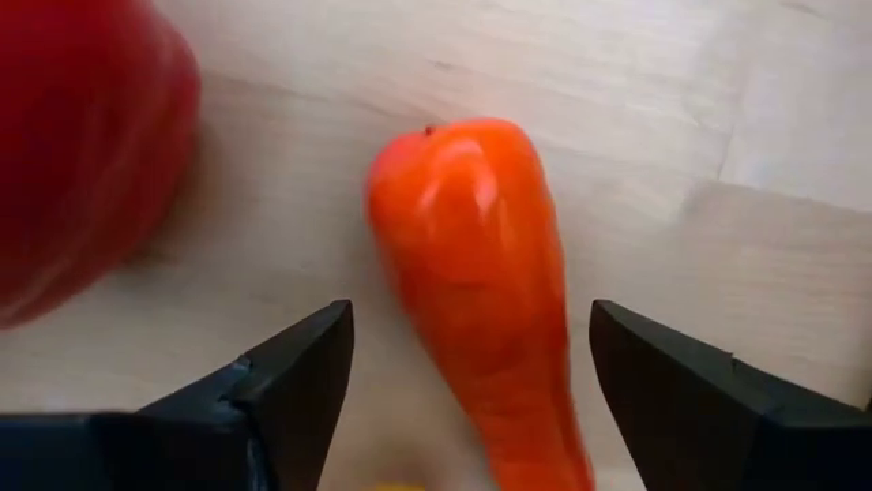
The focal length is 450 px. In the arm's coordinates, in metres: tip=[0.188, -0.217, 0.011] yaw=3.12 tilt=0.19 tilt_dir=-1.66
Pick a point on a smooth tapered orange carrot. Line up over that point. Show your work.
Smooth tapered orange carrot: at (469, 278)
Spot straight below the gripper: (477, 322)
Error right in the picture: about -0.003 m
Error up in the picture: about 0.012 m
Picture right, in the arm's axes = (cos(yaw), sin(yaw)) = (cos(3.12), sin(3.12)) = (-1.000, 0.022)
Picture up, in the arm's axes = (-sin(yaw), cos(yaw)) = (-0.022, -1.000)
Move = error right * picture right + error up * picture up = -0.003 * (-1.000, 0.022) + 0.012 * (-0.022, -1.000) = (0.003, -0.012) m
Goal = tip + move = (0.188, -0.217) + (0.003, -0.012) = (0.191, -0.229) m
Length of the move = sqrt(0.003^2 + (-0.012)^2) = 0.012 m
Already lined up (within 0.02 m)? 0.012 < 0.02, so yes
